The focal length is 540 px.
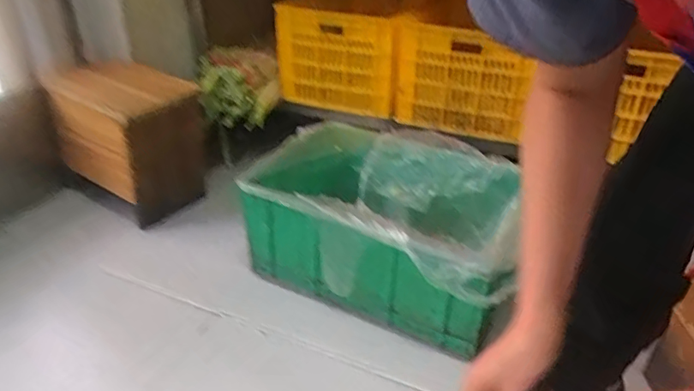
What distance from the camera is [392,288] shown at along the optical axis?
3.318ft

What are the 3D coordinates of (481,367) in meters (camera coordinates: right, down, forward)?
(0.115, 0.146, 0.462)

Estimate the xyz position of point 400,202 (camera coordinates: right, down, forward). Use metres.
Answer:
(0.117, 0.016, 1.194)

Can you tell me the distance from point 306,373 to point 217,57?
113.2 centimetres

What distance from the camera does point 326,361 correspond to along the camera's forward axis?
101.9 cm

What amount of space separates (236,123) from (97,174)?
1.637 ft

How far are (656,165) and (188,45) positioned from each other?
6.304 feet

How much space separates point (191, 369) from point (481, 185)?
69.3 cm

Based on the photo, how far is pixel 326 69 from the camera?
5.141ft

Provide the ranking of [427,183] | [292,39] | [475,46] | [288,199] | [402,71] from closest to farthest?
[288,199] → [427,183] → [475,46] → [402,71] → [292,39]

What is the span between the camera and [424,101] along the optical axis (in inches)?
56.39

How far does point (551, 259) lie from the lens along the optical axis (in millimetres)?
461

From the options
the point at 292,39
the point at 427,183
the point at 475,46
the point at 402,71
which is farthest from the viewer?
the point at 292,39

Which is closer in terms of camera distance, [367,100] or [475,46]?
[475,46]

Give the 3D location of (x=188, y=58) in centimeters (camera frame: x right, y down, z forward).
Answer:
(-61.1, -52.8, 210.5)

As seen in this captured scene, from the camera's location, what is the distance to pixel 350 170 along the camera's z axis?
1217 mm

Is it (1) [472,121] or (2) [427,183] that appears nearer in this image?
(2) [427,183]

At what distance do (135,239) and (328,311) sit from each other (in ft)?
2.02

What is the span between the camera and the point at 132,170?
134.6cm

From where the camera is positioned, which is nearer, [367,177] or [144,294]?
[367,177]

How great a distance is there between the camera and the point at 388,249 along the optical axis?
39.15 inches

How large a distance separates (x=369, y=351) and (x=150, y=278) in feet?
2.19

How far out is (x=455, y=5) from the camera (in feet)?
5.03
